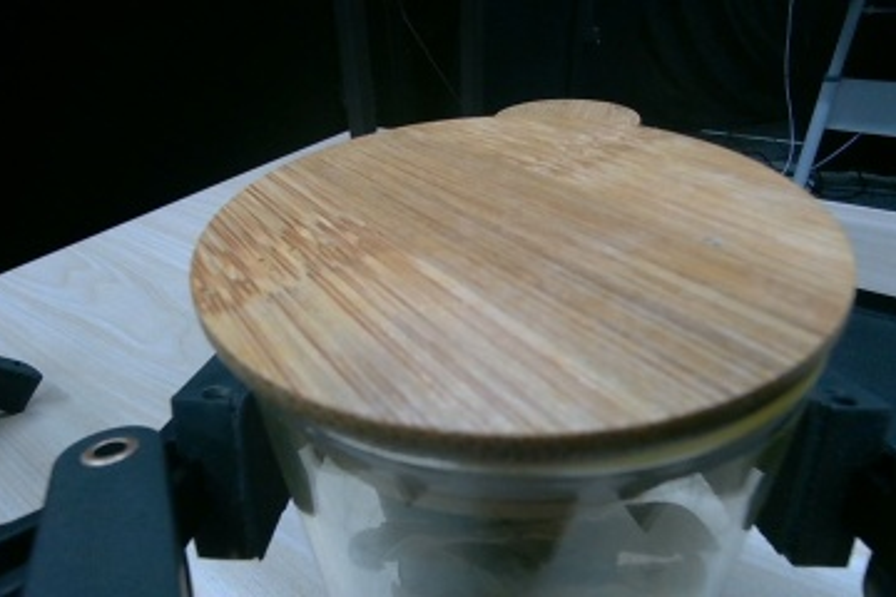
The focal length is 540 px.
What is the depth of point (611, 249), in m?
0.07
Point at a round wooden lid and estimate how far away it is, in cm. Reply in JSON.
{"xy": [523, 272], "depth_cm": 6.4}
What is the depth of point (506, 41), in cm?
156.6
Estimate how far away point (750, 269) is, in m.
0.06
